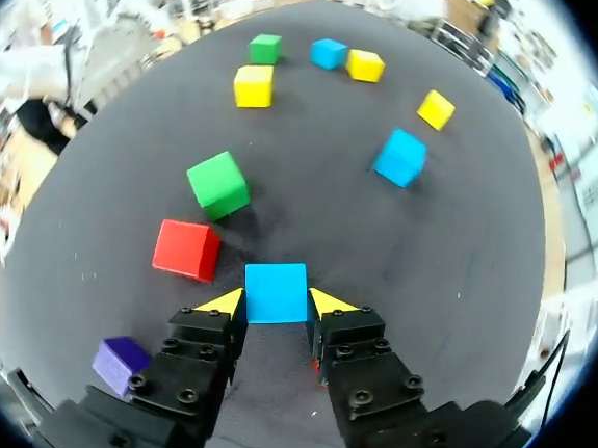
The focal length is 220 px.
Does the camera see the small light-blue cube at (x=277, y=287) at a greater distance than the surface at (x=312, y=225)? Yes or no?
No
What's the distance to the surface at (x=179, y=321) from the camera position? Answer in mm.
Approx. 63 mm
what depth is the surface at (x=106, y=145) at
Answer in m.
Approx. 0.158 m
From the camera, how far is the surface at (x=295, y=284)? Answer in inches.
Approx. 4.1 in
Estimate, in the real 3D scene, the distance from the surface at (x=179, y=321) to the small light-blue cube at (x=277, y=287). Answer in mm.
Approx. 50 mm
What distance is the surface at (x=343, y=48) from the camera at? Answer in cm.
Approx. 19.8 cm
